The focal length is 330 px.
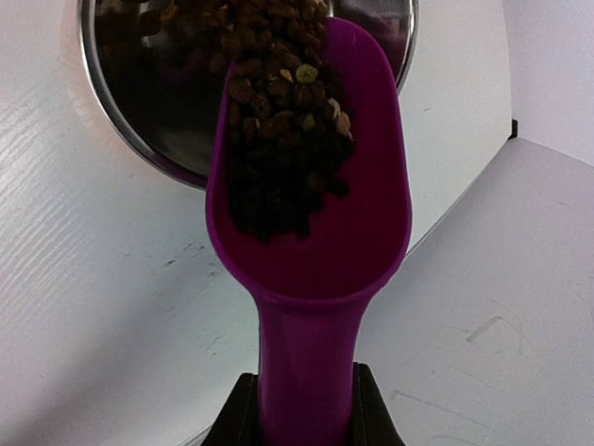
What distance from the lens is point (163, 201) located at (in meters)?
0.167

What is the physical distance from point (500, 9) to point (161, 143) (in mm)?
395

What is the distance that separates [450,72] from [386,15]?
17.8 cm

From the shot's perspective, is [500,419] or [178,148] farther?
[500,419]

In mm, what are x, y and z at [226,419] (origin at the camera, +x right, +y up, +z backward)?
(-18, -49, -70)

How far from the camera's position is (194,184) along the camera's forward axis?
0.340 feet

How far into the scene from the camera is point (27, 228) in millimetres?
126

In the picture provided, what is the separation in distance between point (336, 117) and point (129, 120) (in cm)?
6.7

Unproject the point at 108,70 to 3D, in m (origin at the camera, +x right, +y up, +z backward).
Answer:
(-0.056, 0.045, -0.078)

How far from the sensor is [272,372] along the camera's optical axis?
0.069 metres

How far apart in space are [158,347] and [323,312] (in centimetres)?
18.1

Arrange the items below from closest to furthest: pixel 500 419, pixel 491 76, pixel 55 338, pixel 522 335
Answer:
pixel 55 338, pixel 500 419, pixel 522 335, pixel 491 76

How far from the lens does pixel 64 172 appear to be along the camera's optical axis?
0.422ft

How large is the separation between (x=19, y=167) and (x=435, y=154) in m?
0.325

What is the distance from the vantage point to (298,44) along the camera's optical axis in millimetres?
106

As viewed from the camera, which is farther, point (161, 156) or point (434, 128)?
point (434, 128)

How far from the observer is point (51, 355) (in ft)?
0.513

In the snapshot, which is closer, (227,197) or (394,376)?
(227,197)

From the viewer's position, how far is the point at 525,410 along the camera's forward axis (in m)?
0.210

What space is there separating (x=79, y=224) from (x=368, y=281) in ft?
0.480

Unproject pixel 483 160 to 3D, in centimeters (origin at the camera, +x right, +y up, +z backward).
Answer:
(23.6, 7.9, -36.1)

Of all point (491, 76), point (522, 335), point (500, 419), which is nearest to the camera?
point (500, 419)

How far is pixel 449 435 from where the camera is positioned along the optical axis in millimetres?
226
